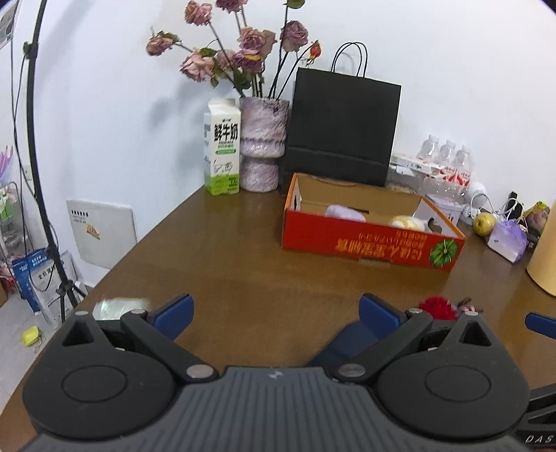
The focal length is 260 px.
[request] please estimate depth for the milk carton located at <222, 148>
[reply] Estimated at 57.2 cm.
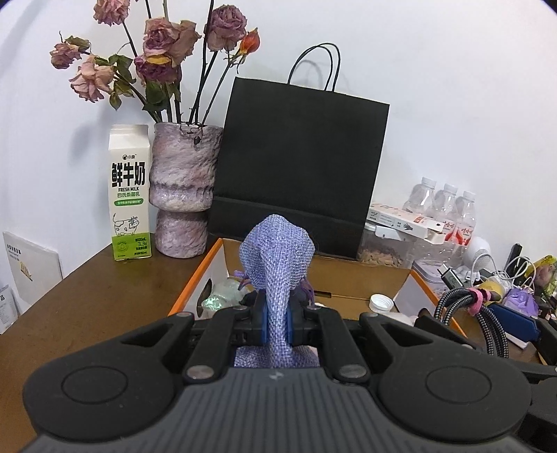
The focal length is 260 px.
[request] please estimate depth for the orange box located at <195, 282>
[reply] Estimated at 27.4 cm.
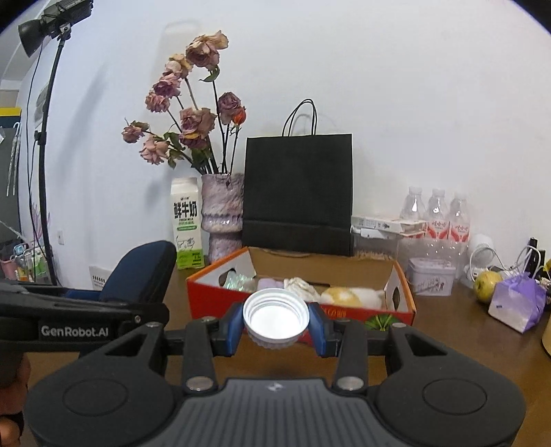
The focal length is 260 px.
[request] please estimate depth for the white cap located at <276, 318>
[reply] Estimated at 13.7 cm.
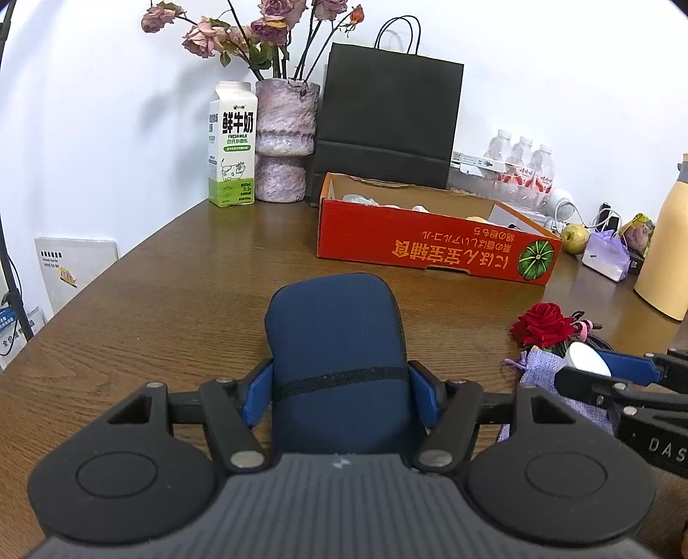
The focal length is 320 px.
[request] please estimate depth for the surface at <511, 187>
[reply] Estimated at 63.3 cm.
